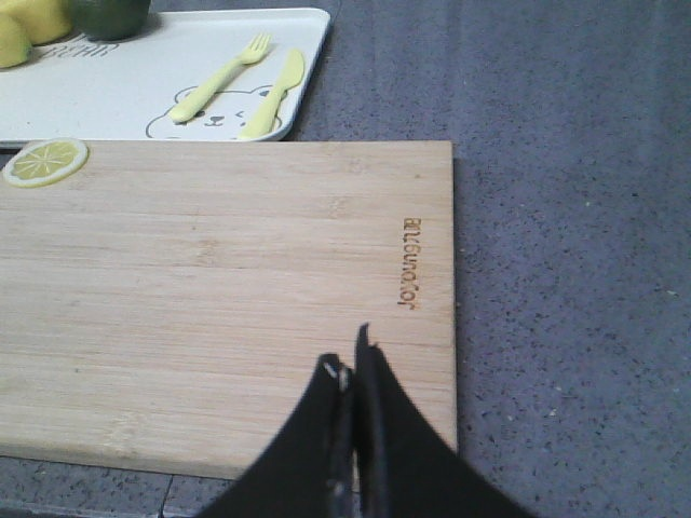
Operator: Find the distance between the spot at [428, 94] and the camera. Tell me briefly.
Robot: I'd say 461 millimetres.
Operator: Where along the depth axis is the spot at [596, 150], counting from the camera? Tell me briefly.
Robot: The depth is 382 millimetres.
Operator: Given the spot at [176, 335] and the spot at [327, 450], return the one farther from the camera. Tell me briefly.
Robot: Probably the spot at [176, 335].
Operator: the camera and the spot at [299, 226] more than 100 millimetres apart? (yes/no)
Robot: yes
Operator: depth check: the spot at [254, 133] vs the spot at [246, 33], which is farther
Tell me briefly.
Robot: The spot at [246, 33], it's more distant.
